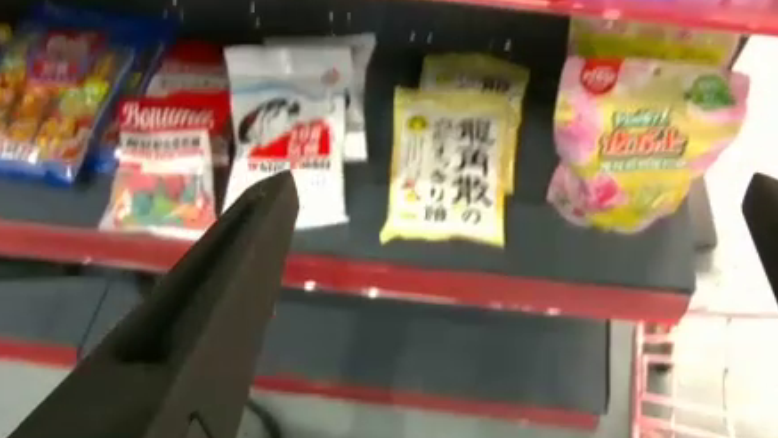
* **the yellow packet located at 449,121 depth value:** 26in.
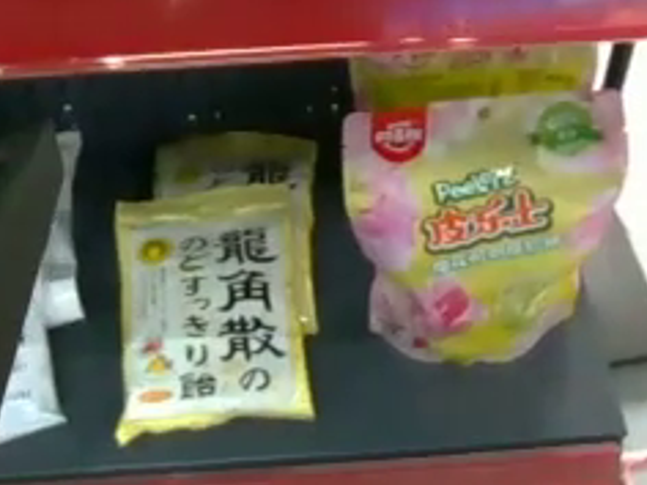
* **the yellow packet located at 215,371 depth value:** 24in.
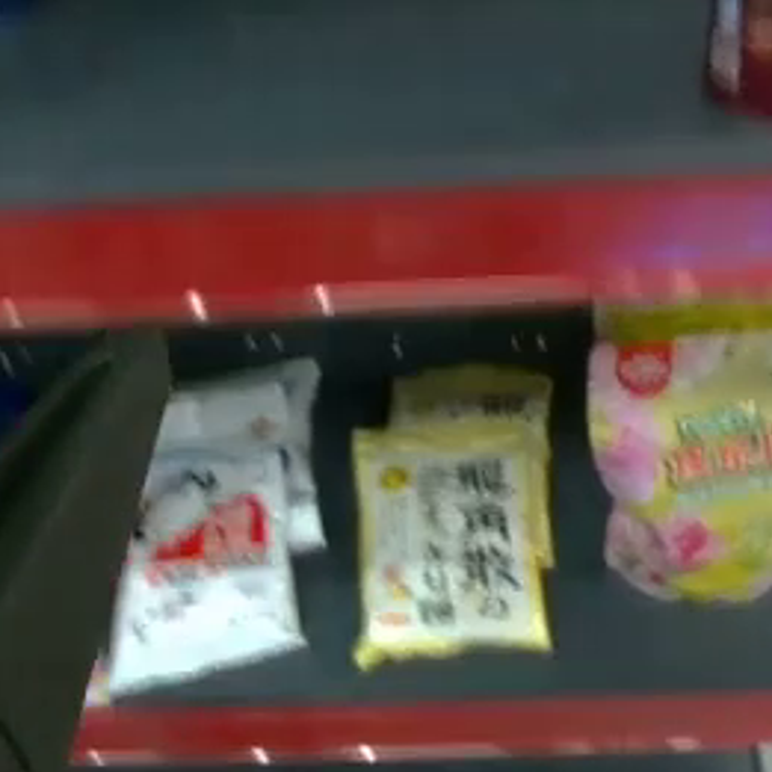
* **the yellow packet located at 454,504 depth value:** 28in.
